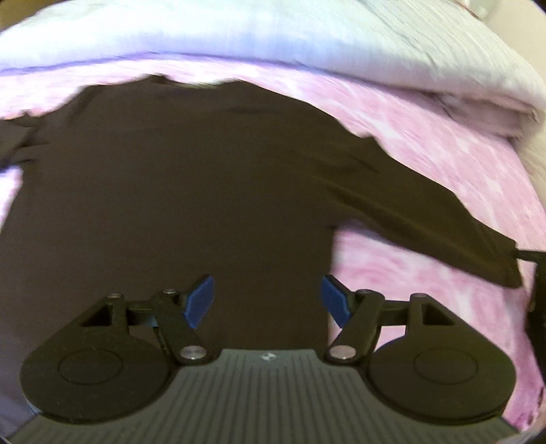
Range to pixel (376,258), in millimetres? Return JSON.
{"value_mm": 298}
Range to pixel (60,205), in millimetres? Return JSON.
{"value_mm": 254}
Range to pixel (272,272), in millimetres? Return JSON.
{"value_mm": 269}
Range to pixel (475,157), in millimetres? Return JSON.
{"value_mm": 414}
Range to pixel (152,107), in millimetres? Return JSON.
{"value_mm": 327}
